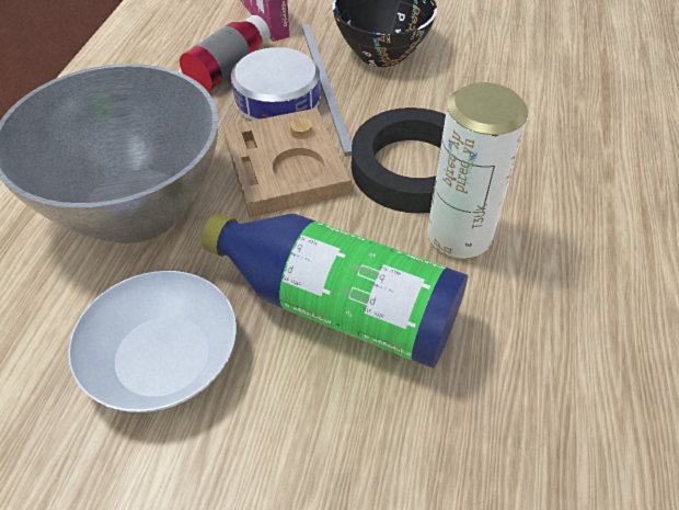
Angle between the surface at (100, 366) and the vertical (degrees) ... 49
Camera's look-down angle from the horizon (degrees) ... 50
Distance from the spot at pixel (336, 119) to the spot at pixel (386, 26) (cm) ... 16.0
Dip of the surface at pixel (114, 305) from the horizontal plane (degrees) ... 52
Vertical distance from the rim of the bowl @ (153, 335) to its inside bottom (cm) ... 2.5
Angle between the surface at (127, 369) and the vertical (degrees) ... 90
